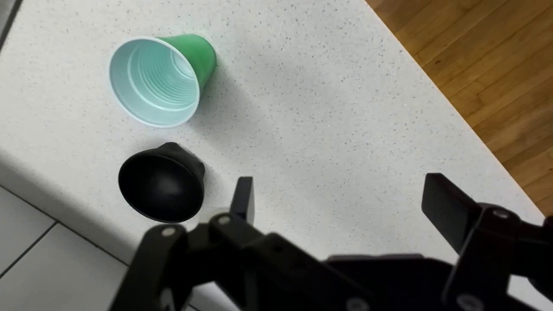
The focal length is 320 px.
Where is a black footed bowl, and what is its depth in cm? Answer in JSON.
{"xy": [163, 182], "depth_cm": 48.4}
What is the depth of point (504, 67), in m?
1.136
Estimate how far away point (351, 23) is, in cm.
36.7
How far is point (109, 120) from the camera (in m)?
0.468
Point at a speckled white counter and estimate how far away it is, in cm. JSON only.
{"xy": [328, 129], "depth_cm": 43.5}
